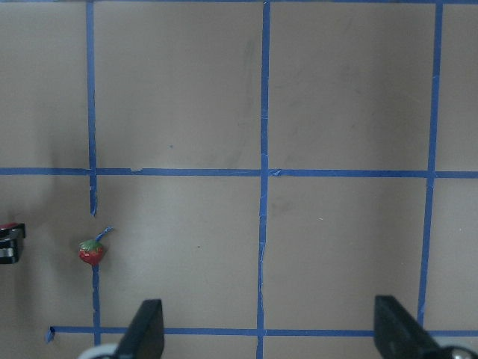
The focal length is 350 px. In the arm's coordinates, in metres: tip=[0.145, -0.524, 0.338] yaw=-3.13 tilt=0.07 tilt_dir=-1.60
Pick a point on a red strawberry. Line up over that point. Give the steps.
Red strawberry: at (92, 250)
Going straight down, the gripper lands at: (250, 213)
Gap right in the picture ~ -0.221 m
Gap up in the picture ~ -0.043 m
Picture right, in the arm's axes = (cos(yaw), sin(yaw)) = (cos(-3.13), sin(-3.13)) = (-1.000, -0.012)
Picture up, in the arm's axes = (-sin(yaw), cos(yaw)) = (0.012, -1.000)
Move = gap right * picture right + gap up * picture up = -0.221 * (-1.000, -0.012) + (-0.043) * (0.012, -1.000) = (0.220, 0.046) m
New position = tip + move = (0.145, -0.524) + (0.220, 0.046) = (0.365, -0.478) m
Distance to move = sqrt(0.220**2 + 0.046**2) = 0.225 m
Lined up already (within 0.02 m)? 0.225 >= 0.02, so no
